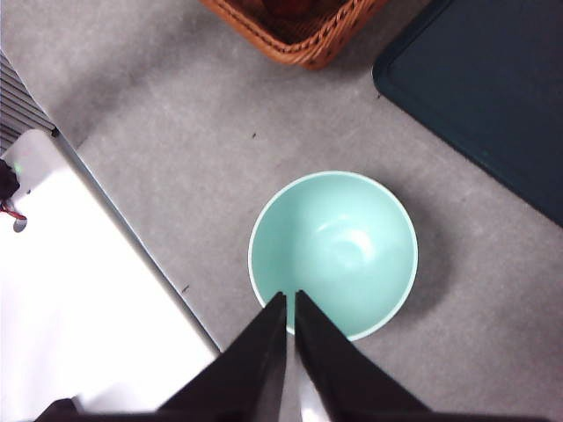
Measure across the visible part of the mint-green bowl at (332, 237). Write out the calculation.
Actual size ≈ 12.5 cm
Edges: (250, 244), (416, 263)
Size in pixels = √((416 − 250)² + (263 − 244)²) = 167 px
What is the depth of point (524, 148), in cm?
30.6
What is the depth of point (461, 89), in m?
0.334
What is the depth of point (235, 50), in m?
0.423
